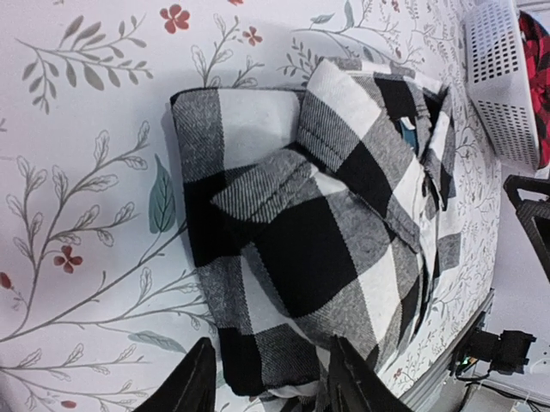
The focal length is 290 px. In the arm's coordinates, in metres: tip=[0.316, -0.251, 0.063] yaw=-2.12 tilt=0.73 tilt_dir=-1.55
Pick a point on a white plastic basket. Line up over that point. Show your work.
White plastic basket: at (503, 77)
Spot straight below the gripper: (204, 297)
Gap right in the image ≈ 0.382 m
Gap up in the image ≈ 0.205 m
Image right, in the arm's axes = (cos(yaw), sin(yaw)) = (cos(-2.12), sin(-2.12)) = (-0.522, -0.853)
Image up, in the arm's axes = (-sin(yaw), cos(yaw)) = (0.853, -0.522)
Move = gap right · image right + gap up · image up = 0.382 · (-0.522, -0.853) + 0.205 · (0.853, -0.522) = (-0.025, -0.433) m
Target = tip + move = (0.316, -0.251) + (-0.025, -0.433) = (0.291, -0.684) m
Length of the move = √((-0.025)² + (-0.433)²) = 0.434 m
Lined up to begin with (within 0.02 m)? 0.434 ≥ 0.02, so no
